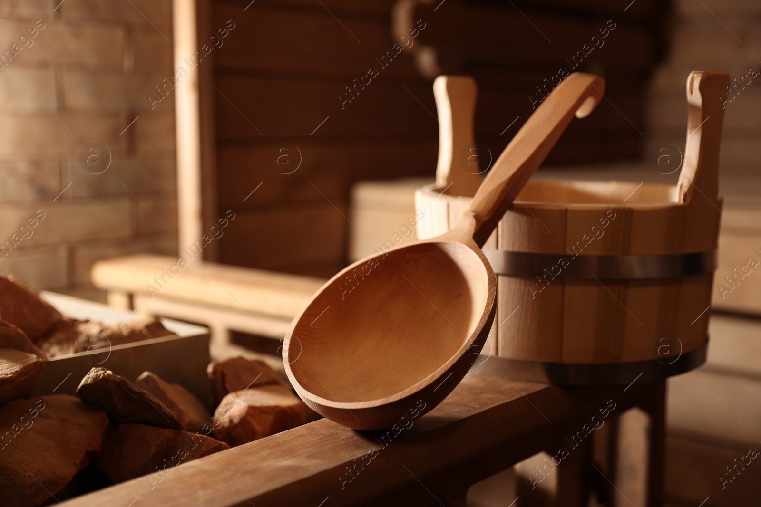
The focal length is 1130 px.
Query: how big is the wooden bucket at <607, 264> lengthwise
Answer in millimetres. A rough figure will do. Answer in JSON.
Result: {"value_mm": 279}
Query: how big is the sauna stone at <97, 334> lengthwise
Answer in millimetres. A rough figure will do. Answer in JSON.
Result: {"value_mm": 117}
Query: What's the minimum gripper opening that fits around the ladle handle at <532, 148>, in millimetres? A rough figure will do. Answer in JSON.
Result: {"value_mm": 28}
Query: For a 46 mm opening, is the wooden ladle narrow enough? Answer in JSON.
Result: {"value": false}
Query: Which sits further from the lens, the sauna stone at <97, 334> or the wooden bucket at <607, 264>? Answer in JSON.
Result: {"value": "sauna stone"}
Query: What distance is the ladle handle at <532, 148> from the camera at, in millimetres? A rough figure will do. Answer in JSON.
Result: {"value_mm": 889}
